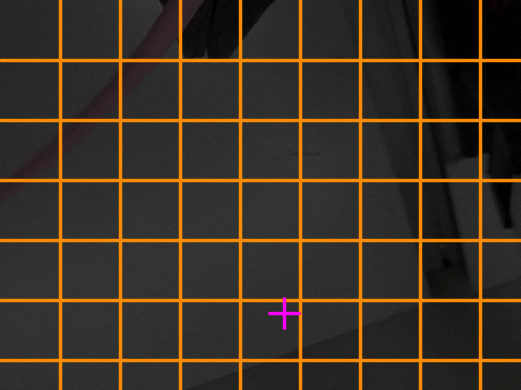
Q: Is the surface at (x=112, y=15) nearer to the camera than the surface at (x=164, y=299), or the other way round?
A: Comparing how far the surface at (x=164, y=299) and the surface at (x=112, y=15) are from the camera, the nearer is the surface at (x=112, y=15).
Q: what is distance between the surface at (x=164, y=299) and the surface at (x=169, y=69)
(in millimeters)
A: The distance separating the surface at (x=164, y=299) and the surface at (x=169, y=69) is roughly 253 millimetres.
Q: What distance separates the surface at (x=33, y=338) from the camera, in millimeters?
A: In this image, the depth of the surface at (x=33, y=338) is roughly 614 millimetres.
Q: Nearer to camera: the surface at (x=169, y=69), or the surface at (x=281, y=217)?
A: The surface at (x=169, y=69) and the surface at (x=281, y=217) differ in depth, and the closer of them is the surface at (x=169, y=69).
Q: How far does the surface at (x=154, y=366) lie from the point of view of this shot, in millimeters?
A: In camera coordinates, the surface at (x=154, y=366) has a depth of 682 millimetres.
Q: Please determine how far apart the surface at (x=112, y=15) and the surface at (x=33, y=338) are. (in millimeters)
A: The surface at (x=112, y=15) and the surface at (x=33, y=338) are 350 millimetres apart.
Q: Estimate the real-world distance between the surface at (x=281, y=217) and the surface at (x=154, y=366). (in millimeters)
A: The actual distance between the surface at (x=281, y=217) and the surface at (x=154, y=366) is close to 232 millimetres.
